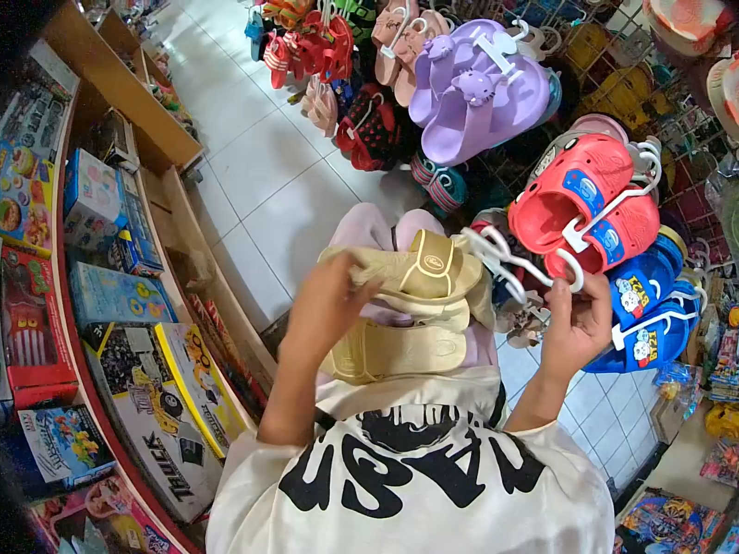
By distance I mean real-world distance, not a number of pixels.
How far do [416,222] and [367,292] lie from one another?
220 mm

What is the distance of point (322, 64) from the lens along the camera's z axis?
0.503m

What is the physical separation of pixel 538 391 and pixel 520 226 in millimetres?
193

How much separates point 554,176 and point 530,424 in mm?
289

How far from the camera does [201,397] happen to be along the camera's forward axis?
0.370m

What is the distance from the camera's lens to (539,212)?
30.7 centimetres

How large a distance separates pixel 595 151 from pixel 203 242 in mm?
1013

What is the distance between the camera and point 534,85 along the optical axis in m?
0.258

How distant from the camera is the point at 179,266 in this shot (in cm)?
72.8

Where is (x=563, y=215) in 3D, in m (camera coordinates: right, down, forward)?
(0.246, -0.081, 0.295)

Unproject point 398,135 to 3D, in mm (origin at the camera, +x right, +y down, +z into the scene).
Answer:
(70, -377, 687)

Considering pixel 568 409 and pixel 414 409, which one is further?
pixel 568 409

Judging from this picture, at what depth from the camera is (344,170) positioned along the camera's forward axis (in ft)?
3.476

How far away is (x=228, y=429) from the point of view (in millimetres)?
382

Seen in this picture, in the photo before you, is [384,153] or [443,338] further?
[384,153]

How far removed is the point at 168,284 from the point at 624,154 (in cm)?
77.9

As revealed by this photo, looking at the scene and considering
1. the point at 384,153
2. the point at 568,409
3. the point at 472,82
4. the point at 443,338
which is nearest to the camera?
the point at 472,82

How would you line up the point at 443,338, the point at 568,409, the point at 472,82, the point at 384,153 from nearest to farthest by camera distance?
the point at 472,82, the point at 443,338, the point at 384,153, the point at 568,409

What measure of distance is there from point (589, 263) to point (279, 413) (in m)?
0.413

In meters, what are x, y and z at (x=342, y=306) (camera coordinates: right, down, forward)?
(-0.027, 0.030, 0.289)

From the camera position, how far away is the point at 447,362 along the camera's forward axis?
39.0 centimetres

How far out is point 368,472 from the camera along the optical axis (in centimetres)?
20.5

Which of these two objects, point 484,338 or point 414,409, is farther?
point 484,338
